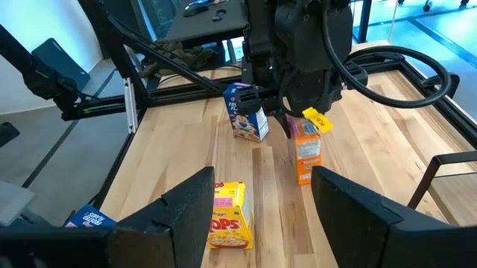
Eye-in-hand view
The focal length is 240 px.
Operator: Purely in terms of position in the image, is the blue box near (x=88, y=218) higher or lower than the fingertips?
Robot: In the image, the blue box near (x=88, y=218) appears lower than the fingertips.
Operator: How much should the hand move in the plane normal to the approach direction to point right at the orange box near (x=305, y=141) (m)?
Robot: The gripper should go 0.084 m to the right and 0.084 m down.
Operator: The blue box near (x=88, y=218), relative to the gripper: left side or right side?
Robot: That's left.
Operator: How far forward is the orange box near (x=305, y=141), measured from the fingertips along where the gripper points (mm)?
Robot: 246 mm in the pointing direction.
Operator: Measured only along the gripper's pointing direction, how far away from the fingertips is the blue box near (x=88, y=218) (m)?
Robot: I'd say 0.166 m.
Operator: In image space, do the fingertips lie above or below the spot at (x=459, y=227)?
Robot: In the image, the fingertips are above the spot at (x=459, y=227).
